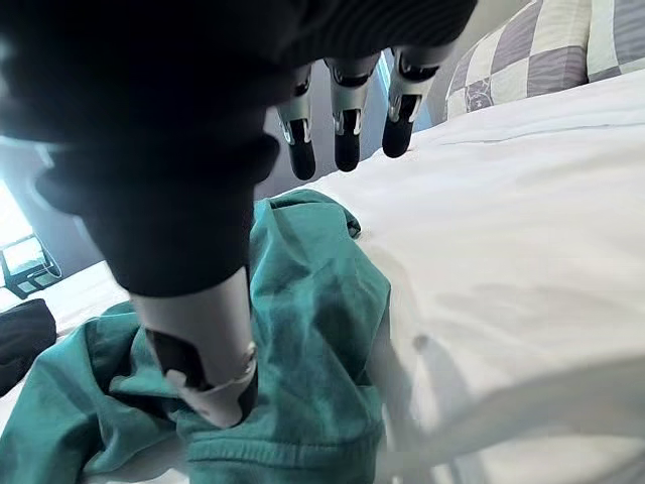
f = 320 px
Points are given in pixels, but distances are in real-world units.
Q1. How far apart, point to point, are the spot at (265, 448) and the spot at (214, 274)? Roughly is fine.
A1. around 4 inches

Q2. So how far is the spot at (25, 141) from the spot at (415, 154)? Roughly is fine.
A2. around 31 inches

Q3. Which of these two is further from the camera: the spot at (265, 448), the spot at (214, 274)?
A3. the spot at (265, 448)

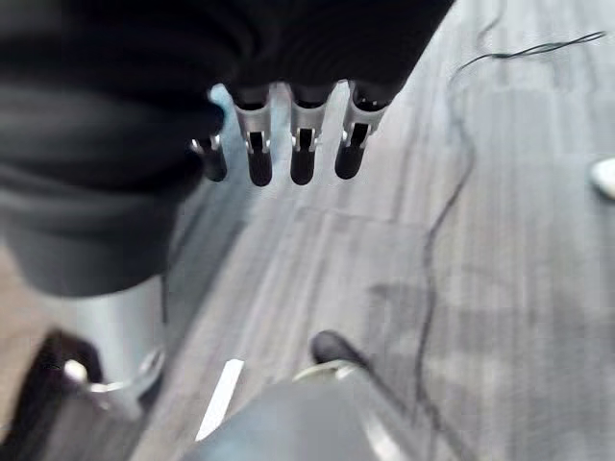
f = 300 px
Q4. How far apart, point to point, are the spot at (281, 286) and the spot at (553, 64)? Roughly is fine.
A4. around 36 inches

Q5. So how far is the spot at (479, 140) from the spot at (138, 294)? Roughly is fine.
A5. around 32 inches

Q6. Which of these two is further from the camera: the spot at (281, 286), the spot at (442, 136)?
A6. the spot at (442, 136)

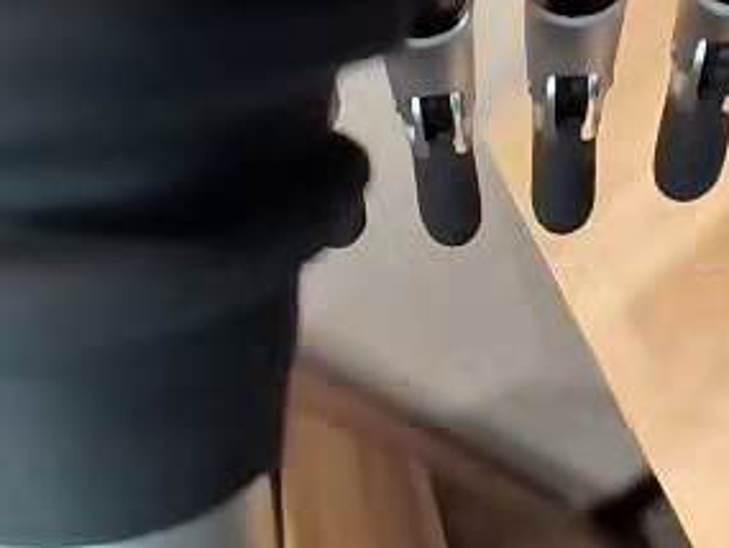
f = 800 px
Q7. How far apart, point to point, are the spot at (303, 454) and the spot at (221, 172)? Roughly is fine.
A7. around 20 inches

Q8. So how far is the spot at (579, 177) from the spot at (101, 323)? Roughly is fine.
A8. around 5 inches

